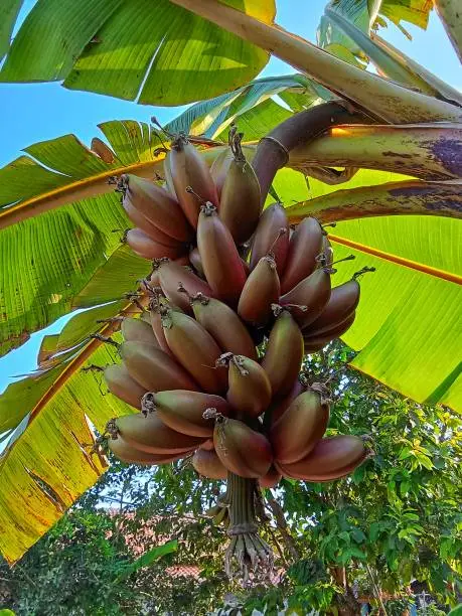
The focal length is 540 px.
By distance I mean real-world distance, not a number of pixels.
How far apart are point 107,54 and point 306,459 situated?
1388mm

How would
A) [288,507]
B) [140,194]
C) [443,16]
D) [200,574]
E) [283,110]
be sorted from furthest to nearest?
[200,574], [288,507], [283,110], [443,16], [140,194]

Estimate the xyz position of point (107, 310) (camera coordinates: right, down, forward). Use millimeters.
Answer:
(-397, 8, 1716)

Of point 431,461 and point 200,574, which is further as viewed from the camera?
point 200,574

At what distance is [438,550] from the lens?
3.32 m

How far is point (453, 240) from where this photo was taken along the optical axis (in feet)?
5.87

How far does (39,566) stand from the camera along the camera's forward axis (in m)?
5.60

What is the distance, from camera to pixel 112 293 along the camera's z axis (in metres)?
1.70

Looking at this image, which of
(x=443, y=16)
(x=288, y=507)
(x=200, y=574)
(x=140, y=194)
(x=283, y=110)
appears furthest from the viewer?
(x=200, y=574)

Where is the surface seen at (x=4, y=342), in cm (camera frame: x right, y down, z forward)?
(-74, 11, 175)

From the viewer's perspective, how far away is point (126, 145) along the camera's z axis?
1696 millimetres

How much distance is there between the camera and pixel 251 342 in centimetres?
79

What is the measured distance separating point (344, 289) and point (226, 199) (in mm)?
259

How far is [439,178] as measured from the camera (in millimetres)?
1139

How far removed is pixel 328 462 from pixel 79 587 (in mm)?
5596

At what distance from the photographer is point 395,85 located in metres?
1.19

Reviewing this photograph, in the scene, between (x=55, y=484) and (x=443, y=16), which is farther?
(x=55, y=484)

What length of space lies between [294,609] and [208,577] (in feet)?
5.60

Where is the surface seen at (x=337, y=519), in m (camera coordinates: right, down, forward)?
(0.65, 1.30, 3.28)

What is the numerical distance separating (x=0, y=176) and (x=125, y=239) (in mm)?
760

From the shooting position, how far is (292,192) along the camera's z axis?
199 centimetres

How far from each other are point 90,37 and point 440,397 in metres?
1.63
